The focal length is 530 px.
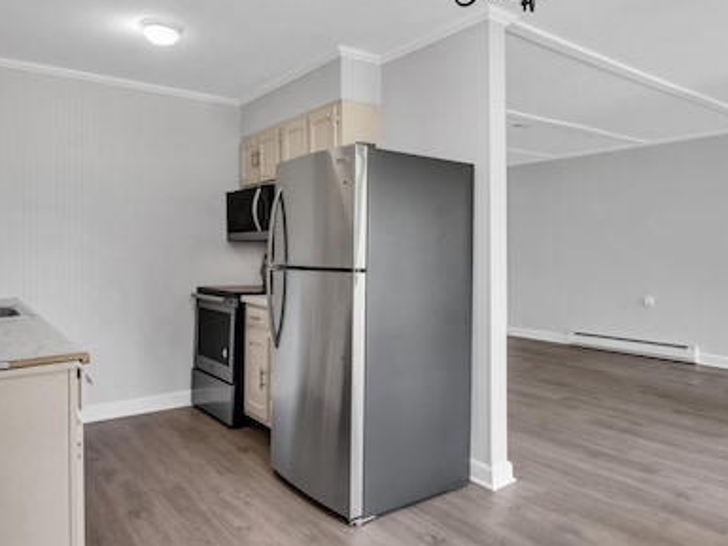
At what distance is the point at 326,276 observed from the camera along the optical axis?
2.64 metres

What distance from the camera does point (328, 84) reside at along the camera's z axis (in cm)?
359

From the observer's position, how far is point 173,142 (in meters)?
4.36

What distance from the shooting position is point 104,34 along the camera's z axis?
327 centimetres

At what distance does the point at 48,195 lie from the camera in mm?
3897

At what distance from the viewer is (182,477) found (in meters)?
3.06

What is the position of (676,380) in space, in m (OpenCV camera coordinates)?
(3.11, 1.07, 5.18)

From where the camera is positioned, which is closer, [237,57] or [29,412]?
[29,412]

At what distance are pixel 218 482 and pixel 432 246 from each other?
174 cm

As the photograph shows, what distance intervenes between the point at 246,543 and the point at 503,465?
140 cm

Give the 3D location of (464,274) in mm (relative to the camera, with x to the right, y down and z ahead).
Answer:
(555, 7, 2880)

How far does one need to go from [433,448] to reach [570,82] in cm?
298

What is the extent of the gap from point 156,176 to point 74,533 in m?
3.09

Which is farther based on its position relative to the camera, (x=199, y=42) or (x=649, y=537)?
(x=199, y=42)

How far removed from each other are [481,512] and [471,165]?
1796 millimetres

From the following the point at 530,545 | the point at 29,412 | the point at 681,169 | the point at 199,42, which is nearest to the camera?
the point at 29,412

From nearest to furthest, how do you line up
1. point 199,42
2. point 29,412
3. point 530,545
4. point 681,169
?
point 29,412
point 530,545
point 199,42
point 681,169

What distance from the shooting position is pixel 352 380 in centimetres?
250

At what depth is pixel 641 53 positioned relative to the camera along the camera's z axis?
347 cm

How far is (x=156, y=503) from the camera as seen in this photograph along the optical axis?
275 centimetres

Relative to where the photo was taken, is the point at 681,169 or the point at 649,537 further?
the point at 681,169

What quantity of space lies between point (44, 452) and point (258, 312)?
2055 millimetres

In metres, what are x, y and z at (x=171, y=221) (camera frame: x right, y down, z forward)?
(-1.55, -0.42, 4.37)
